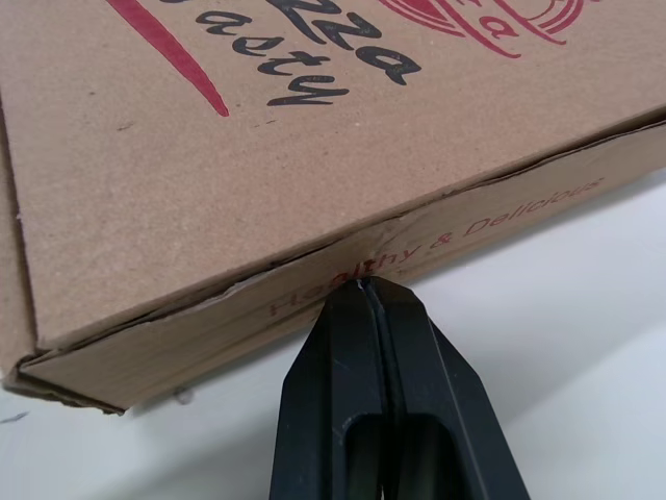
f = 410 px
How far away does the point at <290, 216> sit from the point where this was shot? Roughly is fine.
About 7 cm.

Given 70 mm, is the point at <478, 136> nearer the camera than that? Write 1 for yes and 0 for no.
0

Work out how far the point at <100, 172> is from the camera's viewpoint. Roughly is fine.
The depth is 7 cm.

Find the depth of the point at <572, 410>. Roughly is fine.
10 cm from the camera.

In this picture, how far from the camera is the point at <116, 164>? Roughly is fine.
Roughly 7 cm from the viewpoint.

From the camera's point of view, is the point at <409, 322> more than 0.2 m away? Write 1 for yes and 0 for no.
0

